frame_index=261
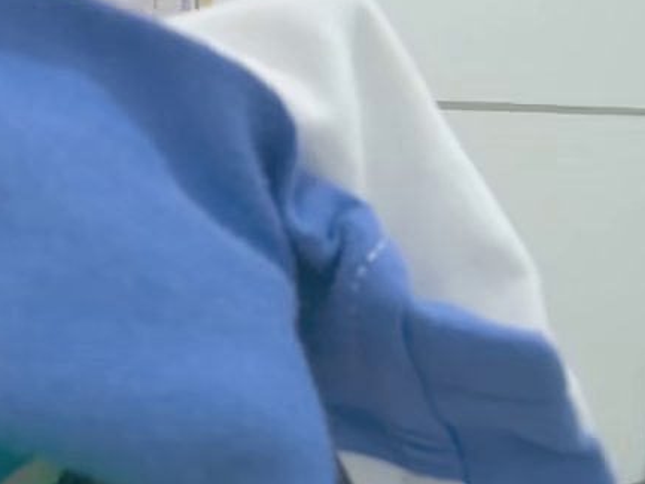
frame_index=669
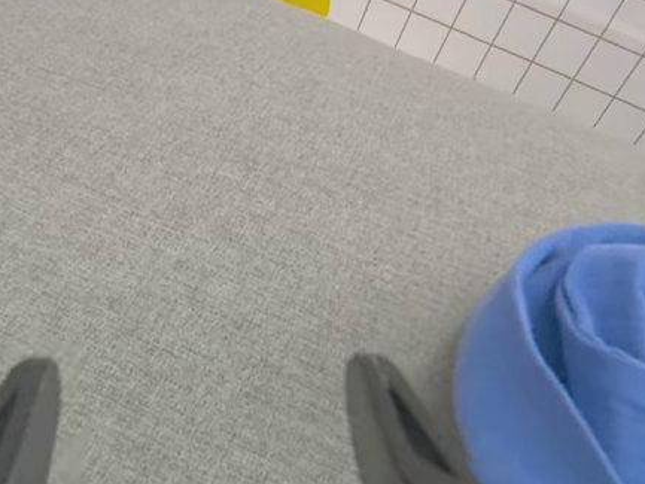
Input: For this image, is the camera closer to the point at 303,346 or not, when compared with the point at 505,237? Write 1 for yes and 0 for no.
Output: 1
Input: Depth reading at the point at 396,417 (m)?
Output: 0.09
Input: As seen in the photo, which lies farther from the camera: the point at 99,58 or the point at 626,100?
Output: point at 626,100
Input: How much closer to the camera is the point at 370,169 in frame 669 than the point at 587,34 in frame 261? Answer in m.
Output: 1.20
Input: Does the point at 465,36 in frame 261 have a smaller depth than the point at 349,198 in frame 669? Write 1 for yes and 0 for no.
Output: 0
